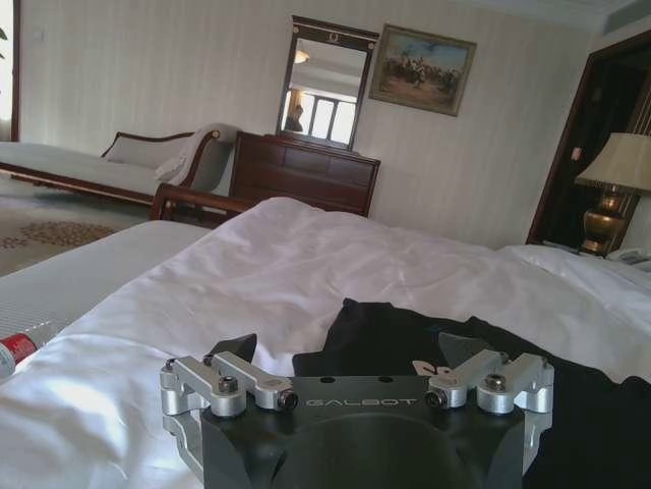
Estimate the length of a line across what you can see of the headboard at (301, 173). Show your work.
Actual size ≈ 112.4 cm
Endpoints: (234, 164), (374, 183)
Apparent size = √((374 − 234)² + (183 − 164)²) = 141 px
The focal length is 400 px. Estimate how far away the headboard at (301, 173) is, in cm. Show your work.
Distance = focal length × actual size ÷ apparent size = 400 × 112.4 ÷ 141 = 318.9 cm
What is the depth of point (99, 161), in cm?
327.0
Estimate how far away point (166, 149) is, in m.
3.50
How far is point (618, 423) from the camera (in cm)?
52.1
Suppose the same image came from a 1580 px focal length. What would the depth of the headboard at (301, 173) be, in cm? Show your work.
Distance = focal length × actual size ÷ apparent size = 1580 × 112.4 ÷ 141 = 1259.5 cm
